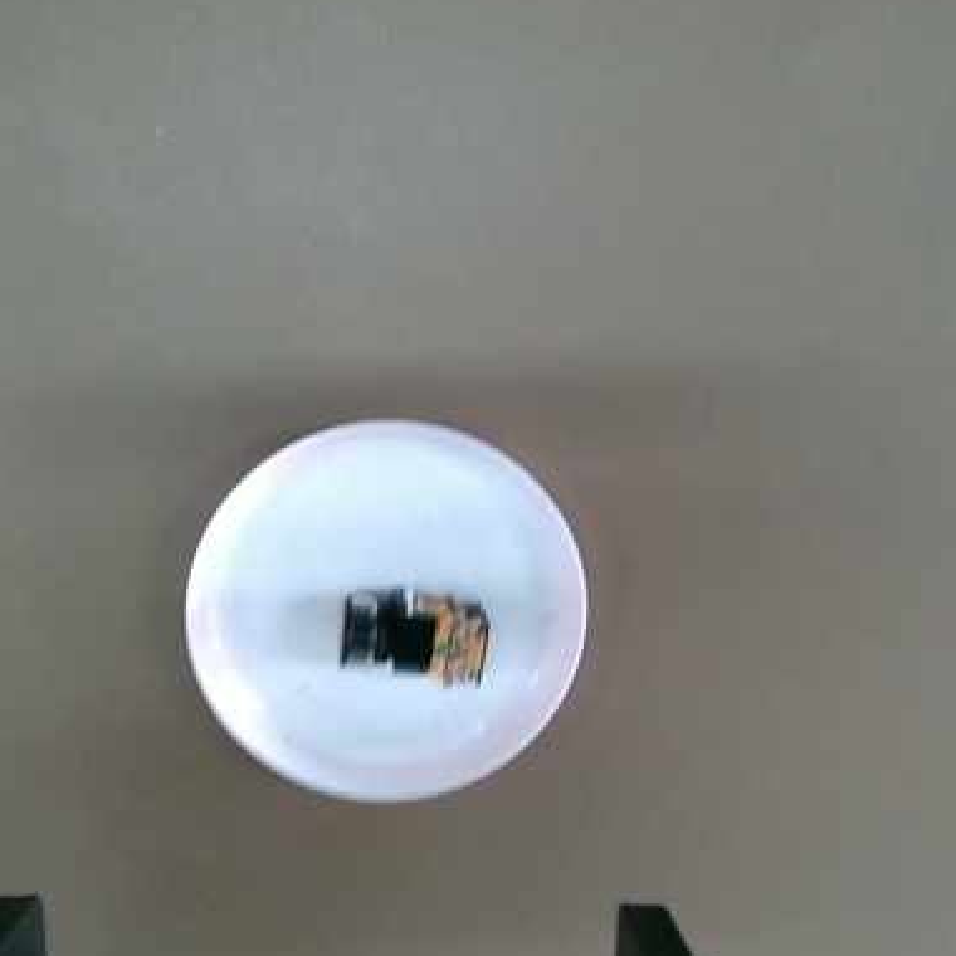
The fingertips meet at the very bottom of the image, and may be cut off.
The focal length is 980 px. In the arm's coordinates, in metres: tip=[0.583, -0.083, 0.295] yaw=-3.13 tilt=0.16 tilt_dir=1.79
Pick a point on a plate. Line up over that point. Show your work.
Plate: pixel (366, 506)
Where the gripper would land: (351, 529)
Offset right in the image ≈ 0.007 m
Offset up in the image ≈ 0.010 m
Image right, in the arm's axes = (cos(yaw), sin(yaw)) = (cos(-3.13), sin(-3.13)) = (-1.000, -0.012)
Image up, in the arm's axes = (-sin(yaw), cos(yaw)) = (0.012, -1.000)
Move = offset right × image right + offset up × image up = 0.007 × (-1.000, -0.012) + 0.010 × (0.012, -1.000) = (-0.007, -0.010) m
New position = tip + move = (0.583, -0.083) + (-0.007, -0.010) = (0.576, -0.093) m
Distance to move = √((-0.007)² + (-0.010)²) = 0.012 m
Lined up to begin with (within 0.02 m)? 0.012 < 0.02, so yes
